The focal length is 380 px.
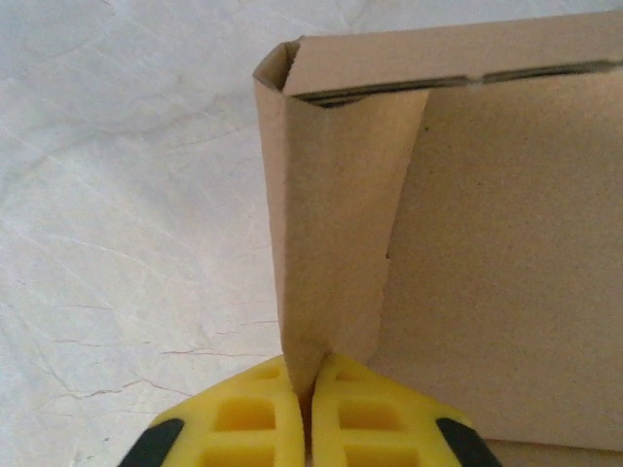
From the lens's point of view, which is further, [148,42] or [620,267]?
[148,42]

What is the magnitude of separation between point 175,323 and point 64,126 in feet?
0.361

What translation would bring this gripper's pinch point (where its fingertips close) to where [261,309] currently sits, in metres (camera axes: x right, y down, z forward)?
(-0.021, -0.001, 0.084)

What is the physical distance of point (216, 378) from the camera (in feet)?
0.580

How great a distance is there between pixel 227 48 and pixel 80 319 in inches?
5.80

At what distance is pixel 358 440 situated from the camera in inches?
2.29

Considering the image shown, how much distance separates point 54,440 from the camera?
0.181 meters

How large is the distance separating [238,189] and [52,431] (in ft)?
0.480

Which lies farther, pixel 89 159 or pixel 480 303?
pixel 89 159

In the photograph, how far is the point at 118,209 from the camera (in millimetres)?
182

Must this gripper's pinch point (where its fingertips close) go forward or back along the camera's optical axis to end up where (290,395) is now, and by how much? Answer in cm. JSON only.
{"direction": "back", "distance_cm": 2.2}

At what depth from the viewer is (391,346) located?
16.1 cm

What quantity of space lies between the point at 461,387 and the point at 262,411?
0.121 meters

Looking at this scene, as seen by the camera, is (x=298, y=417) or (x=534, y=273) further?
(x=534, y=273)

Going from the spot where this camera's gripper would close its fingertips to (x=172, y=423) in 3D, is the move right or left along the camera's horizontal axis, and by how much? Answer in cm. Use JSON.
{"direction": "left", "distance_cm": 2.3}

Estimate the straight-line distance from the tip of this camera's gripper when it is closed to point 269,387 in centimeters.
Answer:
2.1

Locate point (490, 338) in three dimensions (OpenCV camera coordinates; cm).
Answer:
(7.6, 4.3, 15.7)

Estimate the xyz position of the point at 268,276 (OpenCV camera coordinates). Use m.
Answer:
(-0.017, 0.019, 0.177)

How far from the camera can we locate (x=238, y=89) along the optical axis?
0.590 feet

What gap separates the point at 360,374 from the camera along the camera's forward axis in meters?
0.080

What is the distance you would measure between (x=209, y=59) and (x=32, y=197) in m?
0.109

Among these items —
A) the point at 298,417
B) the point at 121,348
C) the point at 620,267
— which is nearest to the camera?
the point at 298,417

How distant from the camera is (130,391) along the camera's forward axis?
0.179m

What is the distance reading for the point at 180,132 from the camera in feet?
0.594

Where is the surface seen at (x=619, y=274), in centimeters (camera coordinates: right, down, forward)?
(12.4, 1.6, 14.9)

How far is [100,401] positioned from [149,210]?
0.307 ft

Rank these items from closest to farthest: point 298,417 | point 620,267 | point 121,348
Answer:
point 298,417 → point 620,267 → point 121,348
